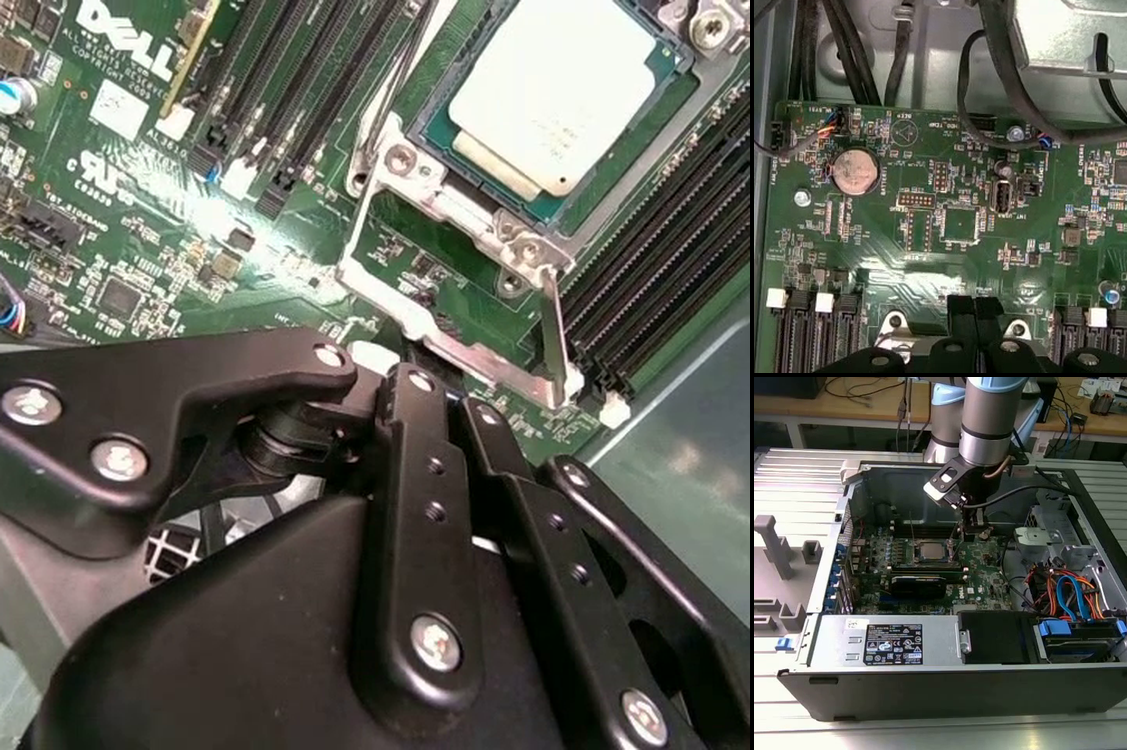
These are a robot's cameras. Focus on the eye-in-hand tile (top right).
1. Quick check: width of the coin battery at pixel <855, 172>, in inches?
0.8
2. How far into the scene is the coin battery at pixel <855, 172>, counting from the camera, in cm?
19.5
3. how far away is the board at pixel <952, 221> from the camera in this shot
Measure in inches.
7.9
